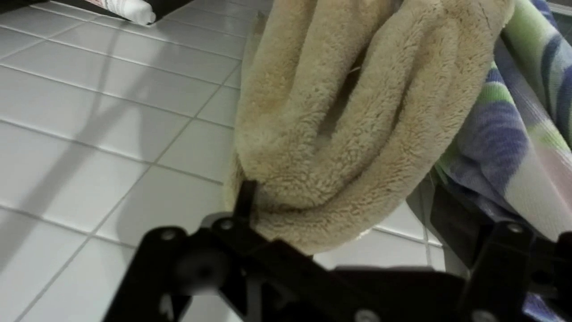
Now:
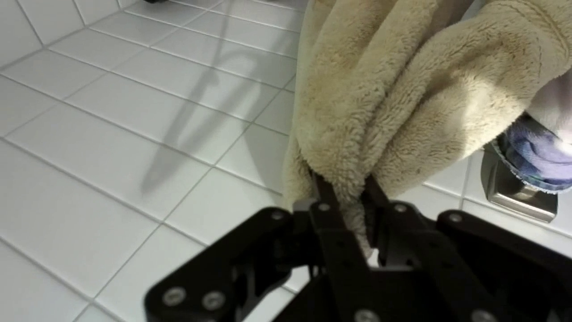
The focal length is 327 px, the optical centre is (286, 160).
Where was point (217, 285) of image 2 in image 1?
on the gripper
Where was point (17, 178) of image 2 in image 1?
out of view
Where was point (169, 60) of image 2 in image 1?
out of view
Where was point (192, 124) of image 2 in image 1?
out of view
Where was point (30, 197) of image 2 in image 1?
out of view
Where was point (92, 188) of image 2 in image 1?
out of view
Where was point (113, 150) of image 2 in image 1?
out of view
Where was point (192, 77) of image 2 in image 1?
out of view
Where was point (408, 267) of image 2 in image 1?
on the gripper
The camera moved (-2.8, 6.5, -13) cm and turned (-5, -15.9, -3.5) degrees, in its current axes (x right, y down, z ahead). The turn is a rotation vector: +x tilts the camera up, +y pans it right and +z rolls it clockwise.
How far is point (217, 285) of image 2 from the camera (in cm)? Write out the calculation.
Match in image 1: it moves with the camera, so can't triangulate
Depth by eye ≈ 8.6 cm
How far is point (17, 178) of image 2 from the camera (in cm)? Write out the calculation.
Match in image 1: out of view, so can't triangulate
Depth by eye ≈ 33.5 cm
